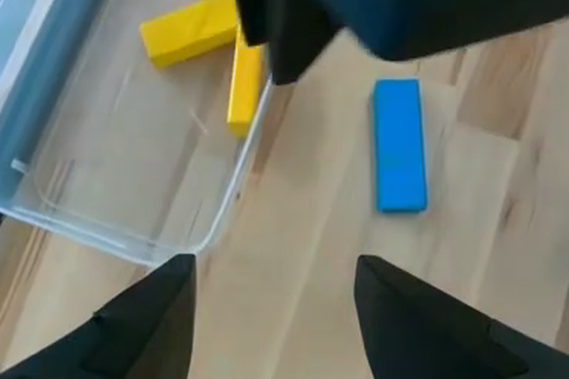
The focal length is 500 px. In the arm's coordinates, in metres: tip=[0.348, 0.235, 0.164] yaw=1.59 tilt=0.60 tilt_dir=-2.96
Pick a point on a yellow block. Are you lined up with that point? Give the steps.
Yellow block: pixel (193, 29)
Where the gripper would land if it went straight down: (291, 301)
Gap right in the picture ≈ -0.053 m
Gap up in the picture ≈ 0.158 m
Picture right, in the arm's axes = (cos(yaw), sin(yaw)) = (cos(1.59), sin(1.59)) = (-0.019, 1.000)
Picture up, in the arm's axes = (-sin(yaw), cos(yaw)) = (-1.000, -0.019)
Move = gap right × picture right + gap up × picture up = -0.053 × (-0.019, 1.000) + 0.158 × (-1.000, -0.019) = (-0.157, -0.056) m
Target = tip + move = (0.348, 0.235) + (-0.157, -0.056) = (0.191, 0.179) m
Distance to move = √((-0.157)² + (-0.056)²) = 0.167 m
Lined up (within 0.02 m)? 0.167 ≥ 0.02, so no
